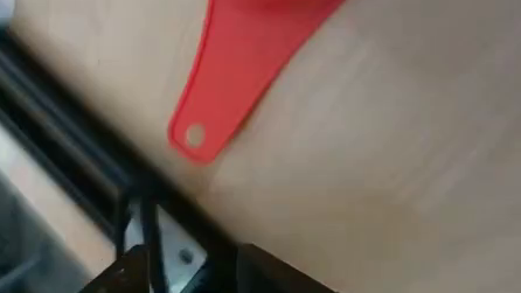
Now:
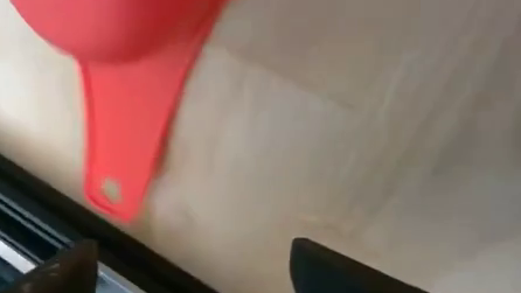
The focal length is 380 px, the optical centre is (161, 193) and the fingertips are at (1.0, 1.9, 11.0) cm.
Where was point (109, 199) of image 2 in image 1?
[189, 142]
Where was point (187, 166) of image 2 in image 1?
[261, 133]
